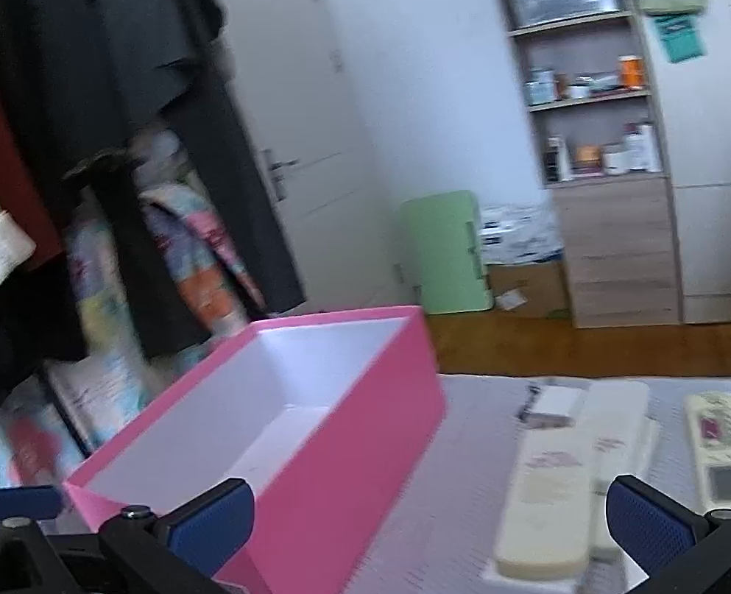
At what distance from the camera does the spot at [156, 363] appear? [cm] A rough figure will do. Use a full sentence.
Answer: Seen from the camera, the spot at [156, 363] lies at a depth of 119 centimetres.
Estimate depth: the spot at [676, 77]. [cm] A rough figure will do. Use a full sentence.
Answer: From the viewpoint of this photo, the spot at [676, 77] is 160 centimetres away.
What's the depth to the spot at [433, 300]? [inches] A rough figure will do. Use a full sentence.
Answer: Relative to the camera, the spot at [433, 300] sits at a depth of 112 inches.
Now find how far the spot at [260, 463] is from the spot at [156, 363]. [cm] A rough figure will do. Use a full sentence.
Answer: The direct distance between the spot at [156, 363] and the spot at [260, 463] works out to 76 centimetres.
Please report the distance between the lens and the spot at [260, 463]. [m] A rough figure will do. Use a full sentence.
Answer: The spot at [260, 463] has a depth from the camera of 0.53 metres.
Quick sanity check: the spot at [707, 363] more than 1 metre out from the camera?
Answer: yes
